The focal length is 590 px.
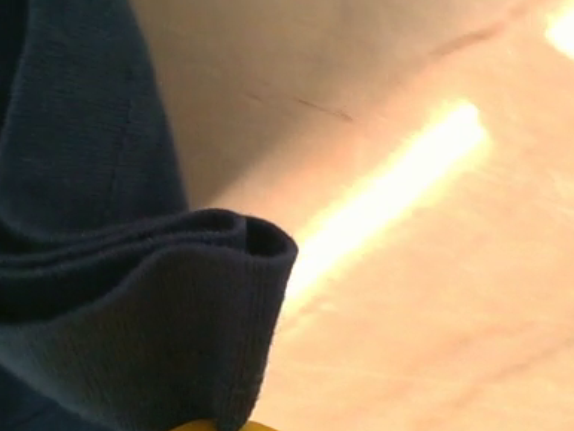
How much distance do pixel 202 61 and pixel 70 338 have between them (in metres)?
0.06

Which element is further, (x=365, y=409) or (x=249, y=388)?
(x=365, y=409)

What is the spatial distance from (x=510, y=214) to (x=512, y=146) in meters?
0.01

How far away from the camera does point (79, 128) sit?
11.0 cm

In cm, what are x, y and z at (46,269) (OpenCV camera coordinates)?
(-4.2, 0.9, 9.7)

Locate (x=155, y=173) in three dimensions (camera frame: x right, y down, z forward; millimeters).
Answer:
(-27, -9, 119)

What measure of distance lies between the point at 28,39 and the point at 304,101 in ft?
0.18

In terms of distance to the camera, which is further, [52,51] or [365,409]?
[365,409]

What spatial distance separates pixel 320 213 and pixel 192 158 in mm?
30

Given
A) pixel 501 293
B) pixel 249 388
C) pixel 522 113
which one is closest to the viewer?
pixel 249 388

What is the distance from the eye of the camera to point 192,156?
12.2cm

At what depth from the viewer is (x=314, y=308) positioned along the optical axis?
14.0cm

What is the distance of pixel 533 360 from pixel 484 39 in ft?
0.26

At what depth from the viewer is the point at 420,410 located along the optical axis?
0.15m

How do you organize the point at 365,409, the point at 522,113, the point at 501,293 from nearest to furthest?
the point at 522,113
the point at 501,293
the point at 365,409

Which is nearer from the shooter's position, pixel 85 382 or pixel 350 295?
pixel 85 382

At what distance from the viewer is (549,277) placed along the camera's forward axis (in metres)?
0.13

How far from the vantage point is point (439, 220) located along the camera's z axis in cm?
12.7

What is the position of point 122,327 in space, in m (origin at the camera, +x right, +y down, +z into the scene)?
(-0.026, 0.018, 0.090)

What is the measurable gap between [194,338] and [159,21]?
2.33 inches

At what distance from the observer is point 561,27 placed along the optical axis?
0.11 meters

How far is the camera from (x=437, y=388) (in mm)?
151

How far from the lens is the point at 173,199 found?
121 millimetres
